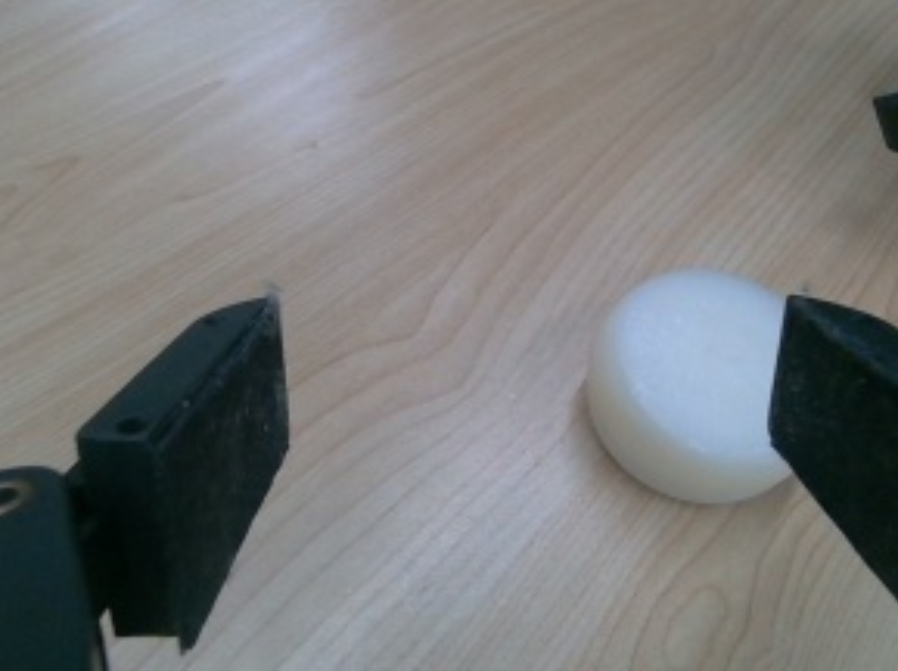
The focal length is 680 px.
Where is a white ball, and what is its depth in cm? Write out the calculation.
Pixel: (682, 371)
Endpoints: (685, 271), (689, 498)
Span in the image = √((689 − 685)² + (498 − 271)²) = 227 px
Physical span ≈ 6.4 cm
Depth = focal length × physical span ÷ span in the image = 680 × 6.4 ÷ 227 = 19.2 cm
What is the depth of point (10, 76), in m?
0.300
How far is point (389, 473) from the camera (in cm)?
19.5
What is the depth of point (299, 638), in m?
0.169
